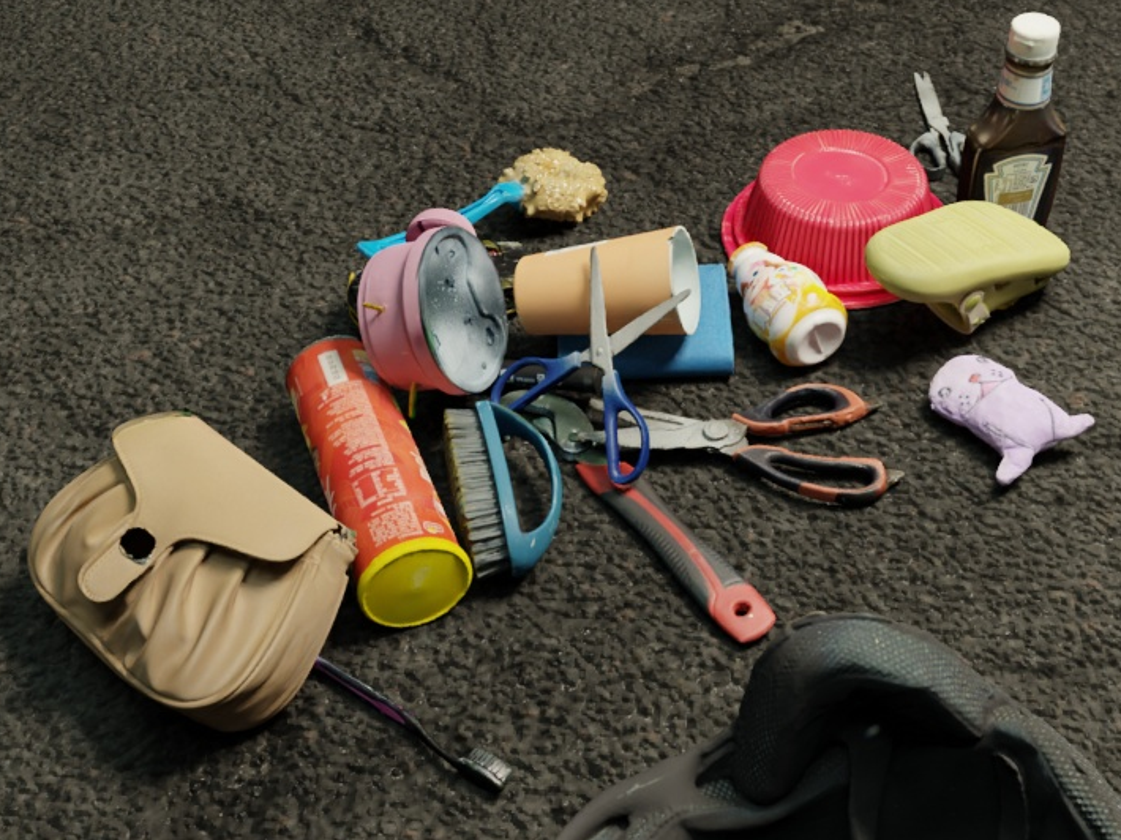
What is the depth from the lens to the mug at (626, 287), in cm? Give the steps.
Edges: (515, 305), (698, 274)
True span across the line of sight ~ 13.4 cm
Span in the image = sqrt((698 - 515)**2 + (305 - 274)**2) = 186 px
Focal length ~ 1450 px
Distance from the camera = focal length * true span / span in the image = 1450 * 13.4 / 186 = 104.5 cm
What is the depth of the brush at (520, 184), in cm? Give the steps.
Edges: (358, 243), (602, 203)
True span across the line of sight ~ 19.7 cm
Span in the image = sqrt((602 - 358)**2 + (243 - 203)**2) = 247 px
Distance from the camera = focal length * true span / span in the image = 1450 * 19.7 / 247 = 115.6 cm
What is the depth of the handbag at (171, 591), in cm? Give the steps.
Edges: (49, 500), (302, 686)
True span across the line of sight ~ 19.0 cm
Span in the image = sqrt((302 - 49)**2 + (686 - 500)**2) = 314 px
Distance from the camera = focal length * true span / span in the image = 1450 * 19.0 / 314 = 87.7 cm
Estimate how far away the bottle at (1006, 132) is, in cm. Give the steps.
Edges: (1049, 14), (998, 205)
True span across the line of sight ~ 15.4 cm
Span in the image = sqrt((1049 - 998)**2 + (205 - 14)**2) = 198 px
Distance from the camera = focal length * true span / span in the image = 1450 * 15.4 / 198 = 112.8 cm
